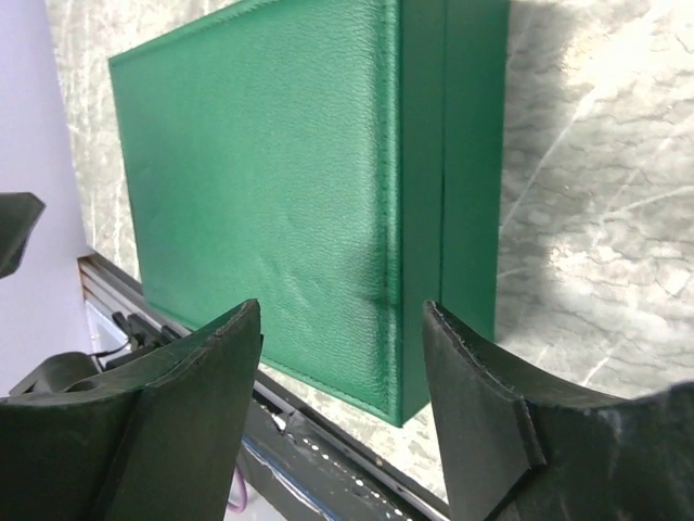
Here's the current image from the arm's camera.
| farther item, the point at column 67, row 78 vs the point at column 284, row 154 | The point at column 67, row 78 |
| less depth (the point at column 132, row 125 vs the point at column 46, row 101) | The point at column 132, row 125 |
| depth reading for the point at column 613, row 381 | 19.9 centimetres |
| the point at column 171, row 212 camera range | 25.1 centimetres |
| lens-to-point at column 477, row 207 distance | 19.2 centimetres |
